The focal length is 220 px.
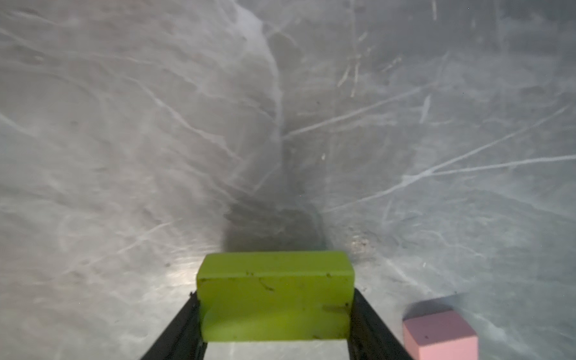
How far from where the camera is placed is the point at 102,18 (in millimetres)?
84

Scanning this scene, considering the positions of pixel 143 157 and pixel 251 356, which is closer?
pixel 143 157

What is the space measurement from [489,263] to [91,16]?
21.7 centimetres

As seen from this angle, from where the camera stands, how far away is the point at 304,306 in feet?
0.277

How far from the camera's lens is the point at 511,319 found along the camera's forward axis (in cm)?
13.0

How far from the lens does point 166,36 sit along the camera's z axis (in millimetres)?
87

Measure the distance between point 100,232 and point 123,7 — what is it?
0.096m

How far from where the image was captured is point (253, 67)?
0.092 metres

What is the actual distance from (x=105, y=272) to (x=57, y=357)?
0.063 metres

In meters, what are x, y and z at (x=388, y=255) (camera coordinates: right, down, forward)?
(0.052, 0.036, 0.116)

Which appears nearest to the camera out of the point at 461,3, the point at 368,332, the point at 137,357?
the point at 368,332

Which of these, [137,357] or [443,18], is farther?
[137,357]

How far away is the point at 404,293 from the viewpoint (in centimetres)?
12.2

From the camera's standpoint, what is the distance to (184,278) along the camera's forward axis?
0.112 m

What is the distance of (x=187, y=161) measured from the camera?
0.099m

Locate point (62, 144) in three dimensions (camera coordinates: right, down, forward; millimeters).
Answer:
(-103, -15, 93)

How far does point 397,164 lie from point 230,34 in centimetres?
9.3

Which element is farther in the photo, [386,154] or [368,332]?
[386,154]

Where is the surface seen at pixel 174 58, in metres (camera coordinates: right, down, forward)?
(-0.049, -0.048, 0.089)

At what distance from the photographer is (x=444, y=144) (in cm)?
10.5

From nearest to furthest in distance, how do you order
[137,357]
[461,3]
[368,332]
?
[368,332]
[461,3]
[137,357]

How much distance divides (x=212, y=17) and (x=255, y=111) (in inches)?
1.53

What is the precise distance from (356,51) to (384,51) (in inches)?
0.48
